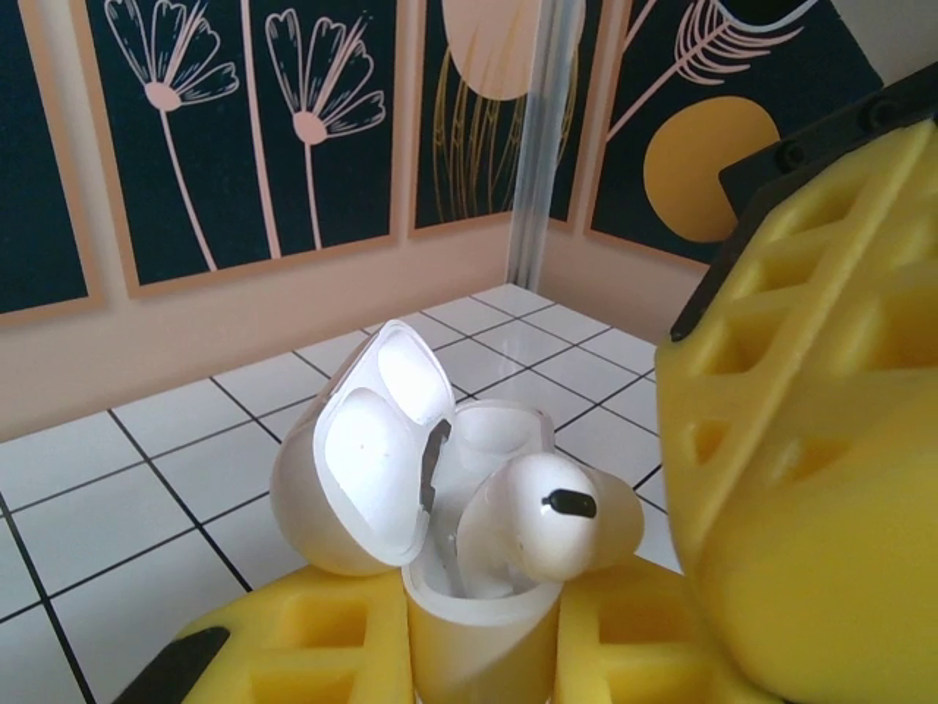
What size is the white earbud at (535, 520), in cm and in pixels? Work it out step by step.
Physical size ≈ 2.4 cm
Opposite edges: (455, 541), (633, 495)
Size in pixels = sqrt((633 - 455)^2 + (541 - 495)^2) = 184 px
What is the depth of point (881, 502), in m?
0.04
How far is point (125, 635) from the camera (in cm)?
35.5
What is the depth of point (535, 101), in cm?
84.7
